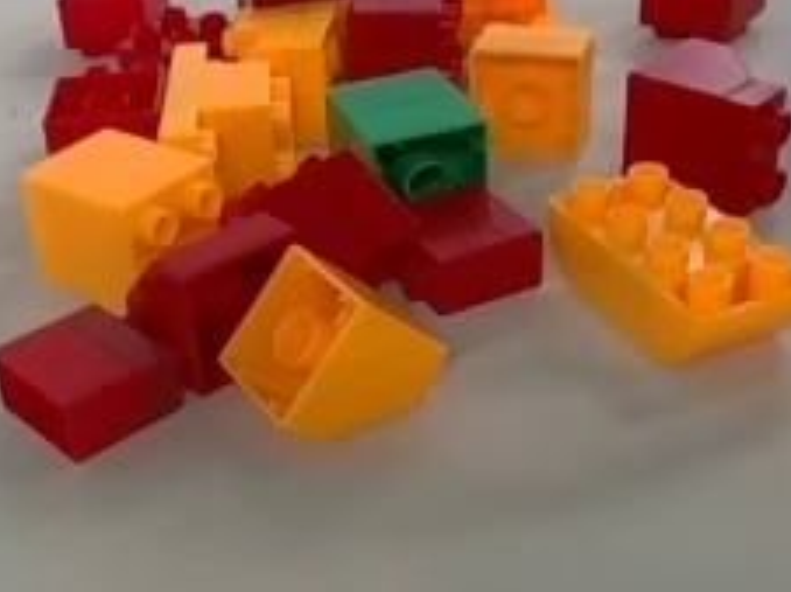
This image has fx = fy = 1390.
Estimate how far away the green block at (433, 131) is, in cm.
32.7
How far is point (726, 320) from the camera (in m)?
0.28
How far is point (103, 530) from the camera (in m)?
0.27
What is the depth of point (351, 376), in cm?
27.3
